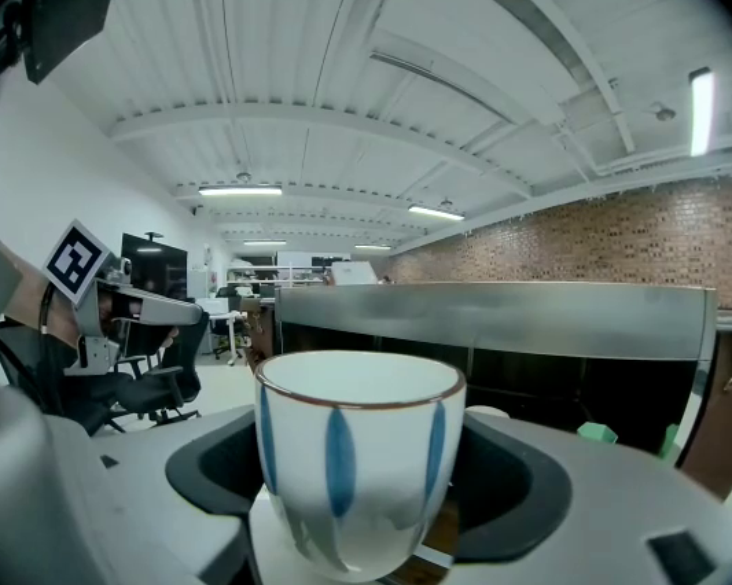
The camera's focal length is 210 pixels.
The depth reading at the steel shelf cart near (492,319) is 0.2 meters.
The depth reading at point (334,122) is 1.8 meters.
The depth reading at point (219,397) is 1.7 meters.
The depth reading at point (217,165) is 2.3 meters.
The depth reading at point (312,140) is 2.2 meters.
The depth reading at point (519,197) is 3.1 meters.
